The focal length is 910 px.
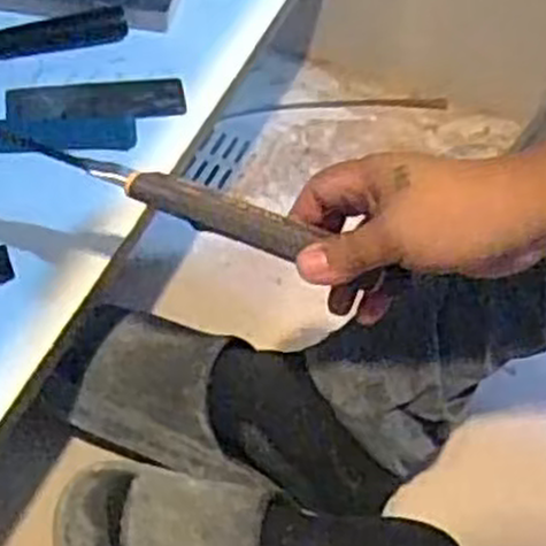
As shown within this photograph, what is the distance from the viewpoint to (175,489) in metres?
0.585

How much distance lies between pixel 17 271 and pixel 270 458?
0.216 meters

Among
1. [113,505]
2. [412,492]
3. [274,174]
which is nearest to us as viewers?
[113,505]

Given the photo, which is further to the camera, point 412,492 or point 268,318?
point 268,318

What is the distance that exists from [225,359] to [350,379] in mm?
94

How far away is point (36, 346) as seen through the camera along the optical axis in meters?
0.548

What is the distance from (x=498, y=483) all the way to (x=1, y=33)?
0.523 metres

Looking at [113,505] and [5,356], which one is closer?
[5,356]

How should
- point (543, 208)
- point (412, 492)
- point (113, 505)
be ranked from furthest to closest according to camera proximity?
point (412, 492) > point (113, 505) > point (543, 208)

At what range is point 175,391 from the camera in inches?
24.91

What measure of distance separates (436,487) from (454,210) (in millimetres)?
299

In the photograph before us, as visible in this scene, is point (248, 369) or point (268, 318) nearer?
point (248, 369)

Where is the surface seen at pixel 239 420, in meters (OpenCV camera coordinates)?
(-0.023, 0.103, 0.631)

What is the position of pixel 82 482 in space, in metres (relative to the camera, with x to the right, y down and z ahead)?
(-0.133, 0.146, 0.616)

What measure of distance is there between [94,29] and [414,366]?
373mm

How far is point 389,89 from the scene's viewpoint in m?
0.973

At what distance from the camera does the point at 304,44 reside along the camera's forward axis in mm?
975

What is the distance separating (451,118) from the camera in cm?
95.2

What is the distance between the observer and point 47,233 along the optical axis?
61.6 cm

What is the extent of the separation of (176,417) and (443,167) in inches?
10.73

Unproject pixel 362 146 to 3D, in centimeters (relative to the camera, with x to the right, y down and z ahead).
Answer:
(8.7, -12.4, 92.5)

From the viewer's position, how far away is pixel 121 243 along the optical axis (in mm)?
612

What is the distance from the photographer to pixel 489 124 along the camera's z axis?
37.29 inches
